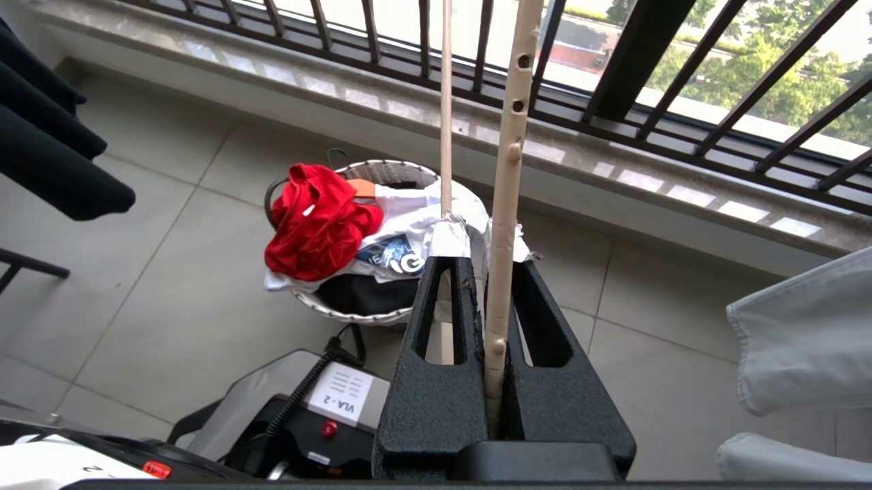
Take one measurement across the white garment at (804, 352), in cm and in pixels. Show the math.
Real span ≈ 16.4 cm
Opposite edges: (799, 276), (809, 407)
Span in pixels = √((809 - 799)² + (407 - 276)²) = 131 px
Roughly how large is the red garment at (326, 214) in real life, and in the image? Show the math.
Real span ≈ 20.6 cm
Opposite edges: (296, 278), (343, 180)
Span in pixels = √((343 - 296)² + (278 - 180)²) = 109 px
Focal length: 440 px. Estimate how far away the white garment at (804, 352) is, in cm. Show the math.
Distance from the camera = focal length · real span / span in pixels = 440 · 16.4 / 131 = 55.1 cm
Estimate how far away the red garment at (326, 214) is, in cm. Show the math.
Distance from the camera = focal length · real span / span in pixels = 440 · 20.6 / 109 = 83.2 cm
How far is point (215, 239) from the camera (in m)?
1.25
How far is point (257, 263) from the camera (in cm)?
122.1
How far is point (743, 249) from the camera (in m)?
1.05
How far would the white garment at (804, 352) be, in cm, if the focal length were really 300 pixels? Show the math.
Distance from the camera = focal length · real span / span in pixels = 300 · 16.4 / 131 = 37.6 cm
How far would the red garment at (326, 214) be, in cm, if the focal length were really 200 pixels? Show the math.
Distance from the camera = focal length · real span / span in pixels = 200 · 20.6 / 109 = 37.8 cm
